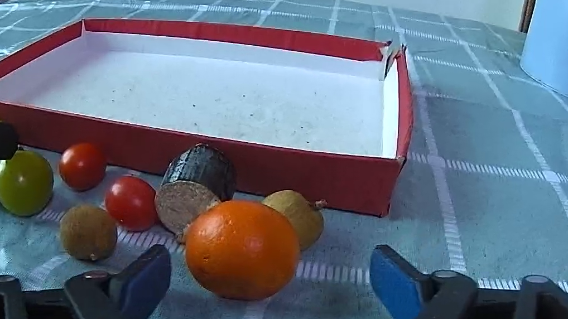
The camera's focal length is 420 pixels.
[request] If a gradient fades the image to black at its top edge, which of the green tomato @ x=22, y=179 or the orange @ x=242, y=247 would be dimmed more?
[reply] The green tomato.
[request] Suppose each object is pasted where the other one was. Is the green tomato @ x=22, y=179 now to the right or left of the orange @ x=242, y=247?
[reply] Right.
